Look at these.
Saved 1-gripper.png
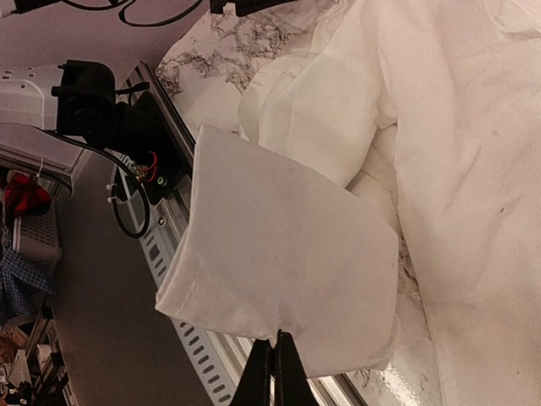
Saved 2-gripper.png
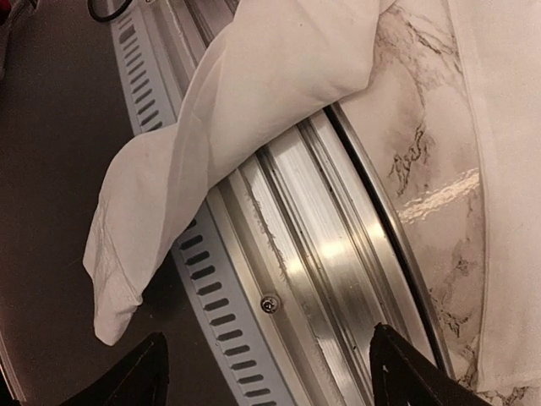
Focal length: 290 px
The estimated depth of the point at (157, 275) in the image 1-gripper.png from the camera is 31.3 cm.
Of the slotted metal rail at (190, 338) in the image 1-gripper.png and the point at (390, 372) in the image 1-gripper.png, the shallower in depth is the point at (390, 372) in the image 1-gripper.png.
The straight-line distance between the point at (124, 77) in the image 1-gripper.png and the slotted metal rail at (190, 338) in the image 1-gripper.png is 47.8 cm.
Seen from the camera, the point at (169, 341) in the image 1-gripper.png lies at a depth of 28.1 cm.
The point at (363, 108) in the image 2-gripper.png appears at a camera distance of 15.5 cm.
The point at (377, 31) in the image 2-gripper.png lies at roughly 15.5 cm from the camera.
